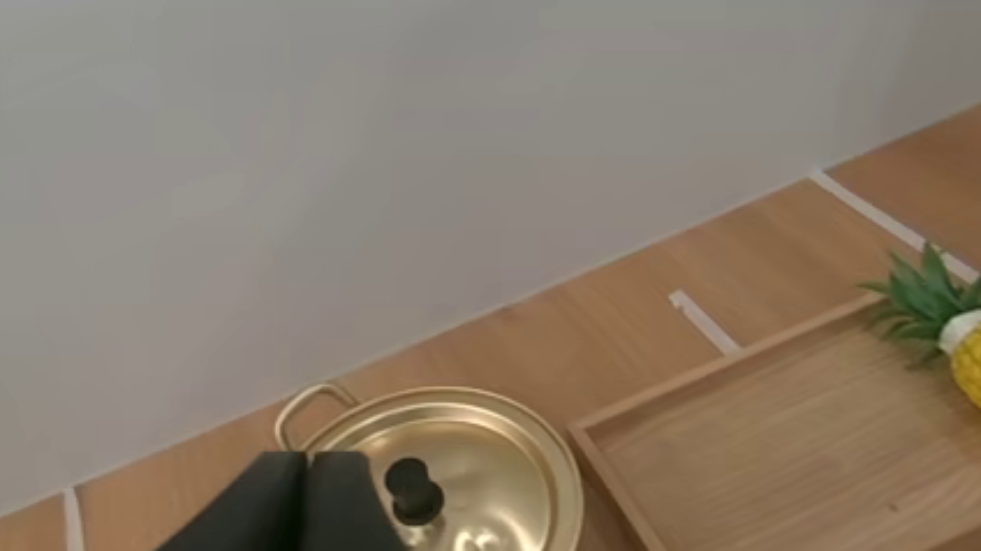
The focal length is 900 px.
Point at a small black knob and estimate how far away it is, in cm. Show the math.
Position in the image: (415, 491)
Opposite edges: (406, 460), (424, 525)
Span in pixels = √((424 - 406)² + (525 - 460)²) = 67 px
Physical span ≈ 3.4 cm
Depth = focal length · physical span / span in pixels = 900 · 3.4 / 67 = 45.7 cm
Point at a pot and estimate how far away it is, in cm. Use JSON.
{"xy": [475, 475], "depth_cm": 47.2}
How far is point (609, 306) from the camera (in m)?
0.653
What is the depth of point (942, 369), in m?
0.529
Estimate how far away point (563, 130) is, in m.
0.612
